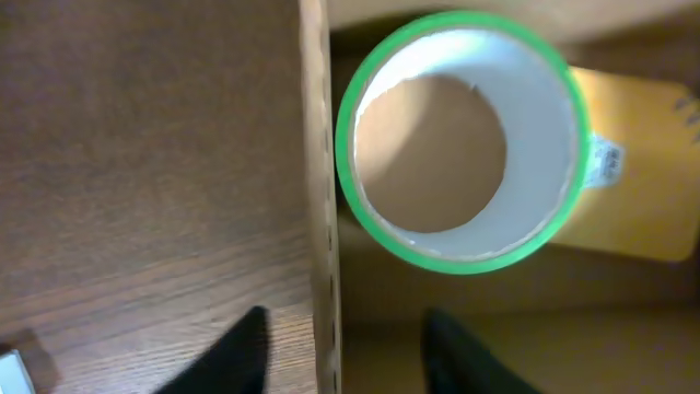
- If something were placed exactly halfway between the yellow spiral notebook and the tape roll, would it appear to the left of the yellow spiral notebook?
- yes
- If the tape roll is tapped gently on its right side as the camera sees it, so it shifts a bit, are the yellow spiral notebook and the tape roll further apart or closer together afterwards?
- further apart
